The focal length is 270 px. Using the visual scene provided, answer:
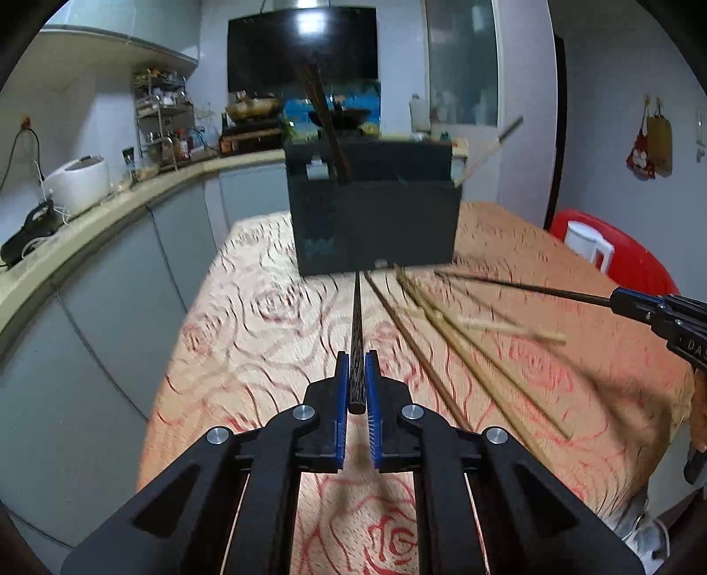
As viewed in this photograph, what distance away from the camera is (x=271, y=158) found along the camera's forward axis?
1.001 m

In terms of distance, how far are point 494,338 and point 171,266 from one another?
0.916 meters

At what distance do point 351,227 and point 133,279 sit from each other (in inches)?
24.81

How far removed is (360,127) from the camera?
126.8 cm

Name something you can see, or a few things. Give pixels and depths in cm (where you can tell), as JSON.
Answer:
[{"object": "black utensil box", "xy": [375, 221], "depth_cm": 31.0}, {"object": "dark chopstick", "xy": [356, 327]}, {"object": "rose-patterned counter", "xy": [247, 319], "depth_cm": 27.6}]

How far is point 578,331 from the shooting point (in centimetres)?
23.3

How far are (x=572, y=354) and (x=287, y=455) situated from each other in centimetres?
28.5

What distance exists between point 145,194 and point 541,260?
96.1 cm

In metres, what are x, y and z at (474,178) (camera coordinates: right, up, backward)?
(0.545, 0.514, -1.053)

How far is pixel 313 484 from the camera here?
13.8cm

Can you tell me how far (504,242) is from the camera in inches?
16.89

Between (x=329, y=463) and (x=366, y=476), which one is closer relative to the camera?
(x=329, y=463)

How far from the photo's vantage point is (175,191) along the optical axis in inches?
30.23

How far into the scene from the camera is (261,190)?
3.516 ft

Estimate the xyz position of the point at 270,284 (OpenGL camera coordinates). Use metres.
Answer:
(-0.104, 0.011, -0.333)

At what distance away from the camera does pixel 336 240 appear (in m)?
0.318

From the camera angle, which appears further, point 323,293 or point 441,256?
point 441,256

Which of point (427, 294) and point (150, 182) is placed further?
point (150, 182)
